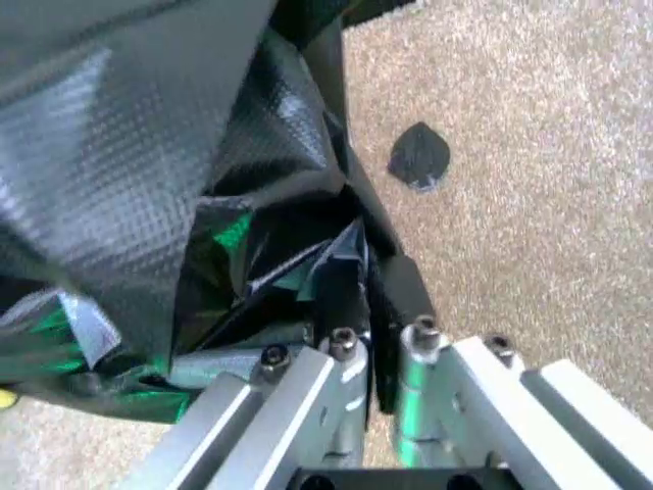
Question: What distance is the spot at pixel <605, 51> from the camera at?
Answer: 344 mm from the camera.

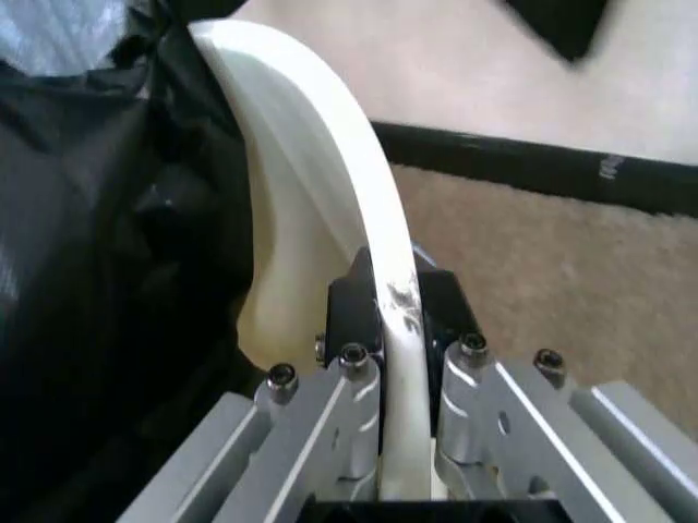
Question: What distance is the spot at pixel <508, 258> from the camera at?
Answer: 347 mm from the camera.

